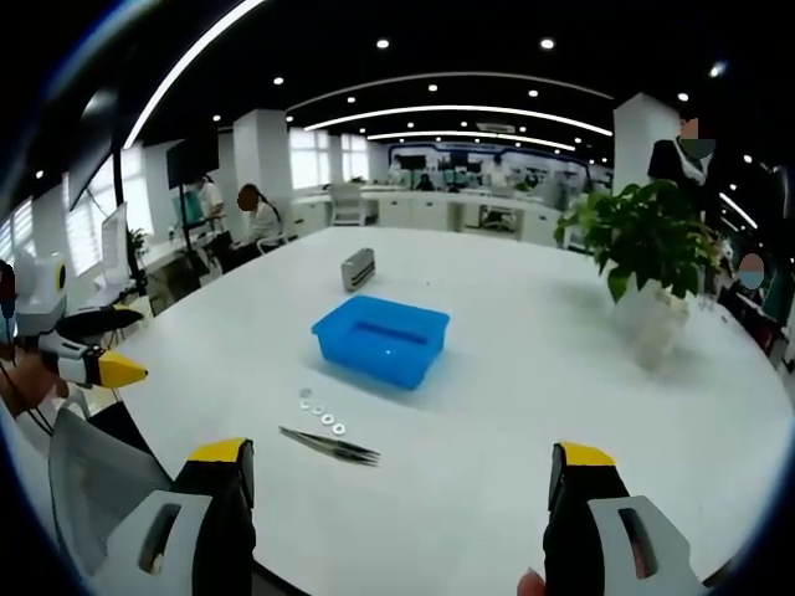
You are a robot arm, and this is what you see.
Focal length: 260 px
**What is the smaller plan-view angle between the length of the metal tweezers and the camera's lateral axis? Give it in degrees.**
16°.

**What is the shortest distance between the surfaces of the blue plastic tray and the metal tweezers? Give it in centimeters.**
9.4cm.

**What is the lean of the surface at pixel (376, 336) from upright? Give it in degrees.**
88°.

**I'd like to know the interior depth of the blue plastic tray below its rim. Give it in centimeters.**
4.8cm.

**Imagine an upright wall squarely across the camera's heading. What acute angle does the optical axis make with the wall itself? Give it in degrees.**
63°.

